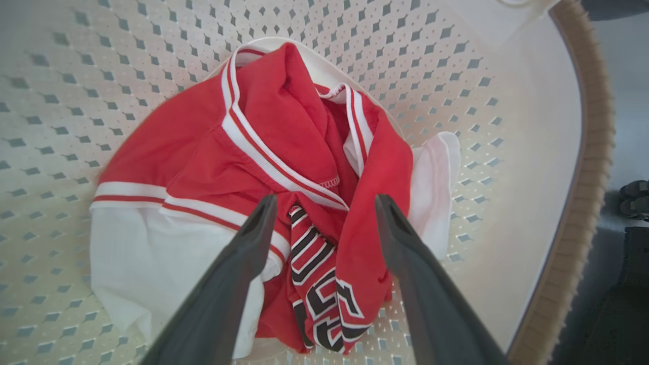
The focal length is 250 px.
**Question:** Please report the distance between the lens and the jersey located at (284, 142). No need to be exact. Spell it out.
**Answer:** Six inches

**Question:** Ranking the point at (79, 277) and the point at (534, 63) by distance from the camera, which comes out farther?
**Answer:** The point at (79, 277)

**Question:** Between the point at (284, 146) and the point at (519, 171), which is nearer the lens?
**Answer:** The point at (519, 171)

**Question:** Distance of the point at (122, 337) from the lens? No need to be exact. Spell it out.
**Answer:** Six inches

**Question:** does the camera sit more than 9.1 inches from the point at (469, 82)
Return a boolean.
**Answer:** False

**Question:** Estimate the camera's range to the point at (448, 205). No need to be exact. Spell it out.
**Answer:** Six inches

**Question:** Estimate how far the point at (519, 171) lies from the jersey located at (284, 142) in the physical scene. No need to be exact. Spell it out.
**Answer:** Five inches

